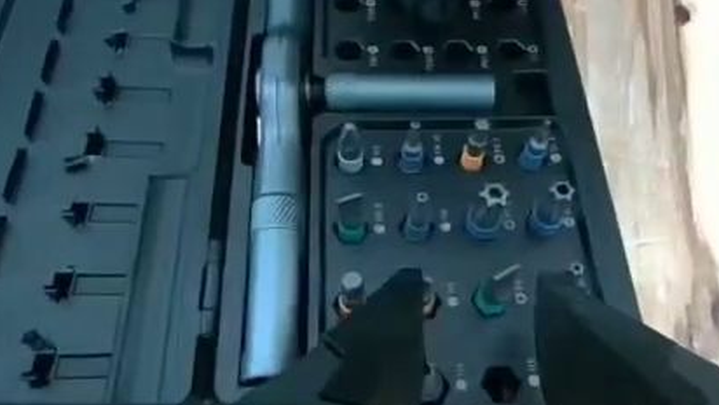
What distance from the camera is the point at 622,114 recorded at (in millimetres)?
165

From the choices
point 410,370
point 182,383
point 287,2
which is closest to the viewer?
point 410,370

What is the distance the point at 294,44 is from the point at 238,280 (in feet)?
0.210

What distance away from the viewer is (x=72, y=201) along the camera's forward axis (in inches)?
5.64

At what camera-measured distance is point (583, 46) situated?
176 mm

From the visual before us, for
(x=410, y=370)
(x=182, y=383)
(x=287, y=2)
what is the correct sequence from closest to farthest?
(x=410, y=370) < (x=182, y=383) < (x=287, y=2)

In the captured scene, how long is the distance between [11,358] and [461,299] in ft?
0.316

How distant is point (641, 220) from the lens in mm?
149

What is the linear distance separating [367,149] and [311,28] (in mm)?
41

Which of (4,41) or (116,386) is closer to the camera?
(116,386)

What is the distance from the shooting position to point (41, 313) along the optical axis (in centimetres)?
13.0

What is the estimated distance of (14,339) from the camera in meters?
0.127

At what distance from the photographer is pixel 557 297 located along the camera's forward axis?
87 millimetres

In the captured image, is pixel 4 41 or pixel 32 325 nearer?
pixel 32 325

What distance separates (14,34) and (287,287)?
0.112 metres

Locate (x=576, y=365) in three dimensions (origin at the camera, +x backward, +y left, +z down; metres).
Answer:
(-0.077, -0.031, 0.023)

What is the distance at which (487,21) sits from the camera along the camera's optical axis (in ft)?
0.521

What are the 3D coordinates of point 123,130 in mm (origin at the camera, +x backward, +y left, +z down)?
(-153, 61, -19)

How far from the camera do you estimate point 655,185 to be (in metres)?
0.154

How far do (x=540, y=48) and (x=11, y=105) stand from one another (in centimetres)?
14.2

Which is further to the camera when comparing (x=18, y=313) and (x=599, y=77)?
(x=599, y=77)

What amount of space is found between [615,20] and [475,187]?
94 millimetres

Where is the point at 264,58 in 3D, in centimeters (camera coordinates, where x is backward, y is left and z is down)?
(-15.1, 2.4, -3.8)
